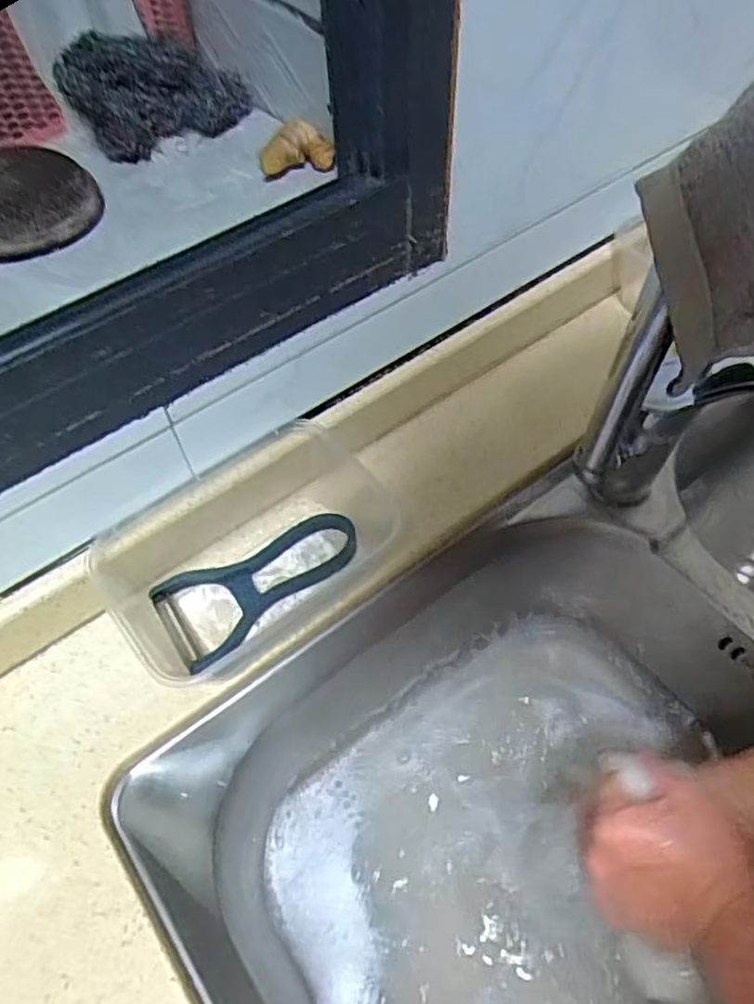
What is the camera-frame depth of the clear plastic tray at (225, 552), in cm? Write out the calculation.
Opposite edges: (124, 635), (370, 471)
True span across the view ≈ 18.7 cm
Span in pixels = √((370 − 124)² + (635 − 471)²) = 296 px
Focal length ≈ 690 px
Depth = focal length × true span ÷ span in pixels = 690 × 18.7 ÷ 296 = 43.6 cm
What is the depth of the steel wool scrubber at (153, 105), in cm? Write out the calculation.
Opposite edges: (62, 97), (252, 97)
True span across the view ≈ 12.8 cm
Span in pixels = 252 − 62 = 190 px
Depth = focal length × true span ÷ span in pixels = 690 × 12.8 ÷ 190 = 46.5 cm
